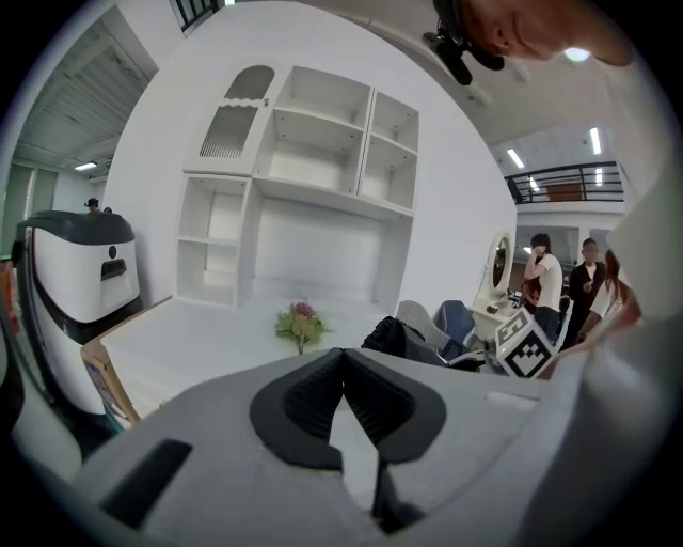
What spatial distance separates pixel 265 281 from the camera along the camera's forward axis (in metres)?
0.795

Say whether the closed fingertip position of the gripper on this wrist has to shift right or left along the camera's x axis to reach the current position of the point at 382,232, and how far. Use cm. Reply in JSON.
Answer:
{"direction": "right", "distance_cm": 23.4}

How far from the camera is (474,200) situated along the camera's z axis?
44.68 inches

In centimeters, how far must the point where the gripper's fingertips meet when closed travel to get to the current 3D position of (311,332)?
36.6

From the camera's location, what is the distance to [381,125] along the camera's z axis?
79.7 cm

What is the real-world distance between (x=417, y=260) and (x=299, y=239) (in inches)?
30.41

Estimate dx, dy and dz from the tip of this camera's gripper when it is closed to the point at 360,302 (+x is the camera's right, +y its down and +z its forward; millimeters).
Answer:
(96, 132, 804)

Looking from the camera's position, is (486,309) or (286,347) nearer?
(286,347)

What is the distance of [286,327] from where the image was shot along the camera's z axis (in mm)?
458

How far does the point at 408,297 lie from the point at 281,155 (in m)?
1.164

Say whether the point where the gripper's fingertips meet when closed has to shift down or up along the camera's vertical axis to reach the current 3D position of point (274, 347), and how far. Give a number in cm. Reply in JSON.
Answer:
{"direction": "down", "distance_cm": 16.1}

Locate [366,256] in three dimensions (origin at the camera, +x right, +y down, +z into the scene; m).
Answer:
(0.143, -0.081, 0.933)

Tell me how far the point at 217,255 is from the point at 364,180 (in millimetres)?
906

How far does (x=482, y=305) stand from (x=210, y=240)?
204.6 cm

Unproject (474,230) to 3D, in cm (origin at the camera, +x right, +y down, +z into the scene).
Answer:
(117.9, -36.2, 118.2)

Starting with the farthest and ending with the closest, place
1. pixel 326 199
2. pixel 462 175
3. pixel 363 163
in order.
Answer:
1. pixel 462 175
2. pixel 326 199
3. pixel 363 163

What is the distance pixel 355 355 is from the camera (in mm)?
97

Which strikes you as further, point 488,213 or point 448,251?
point 488,213

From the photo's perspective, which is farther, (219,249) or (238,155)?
(219,249)

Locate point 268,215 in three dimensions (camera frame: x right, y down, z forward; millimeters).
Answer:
(-377, -284, 759)

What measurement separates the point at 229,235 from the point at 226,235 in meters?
0.018

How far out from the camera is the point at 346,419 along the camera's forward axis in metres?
0.305

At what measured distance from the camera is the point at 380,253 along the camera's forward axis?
3.128 feet

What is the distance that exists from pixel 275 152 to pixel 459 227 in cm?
138.4

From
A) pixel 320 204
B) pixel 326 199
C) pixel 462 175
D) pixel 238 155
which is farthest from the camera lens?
pixel 462 175

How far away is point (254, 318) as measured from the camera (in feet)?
1.735

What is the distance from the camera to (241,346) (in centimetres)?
37.0
